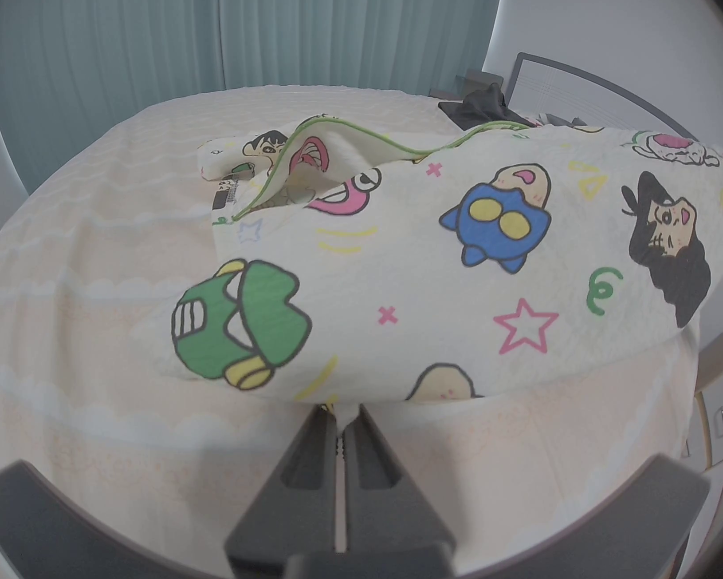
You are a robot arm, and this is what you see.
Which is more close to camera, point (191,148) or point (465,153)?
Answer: Point (465,153)
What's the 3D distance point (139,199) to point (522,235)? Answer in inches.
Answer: Approximately 11.7 inches
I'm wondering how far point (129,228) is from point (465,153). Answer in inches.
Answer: Approximately 9.4 inches
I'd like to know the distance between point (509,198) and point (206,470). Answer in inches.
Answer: Approximately 6.6 inches
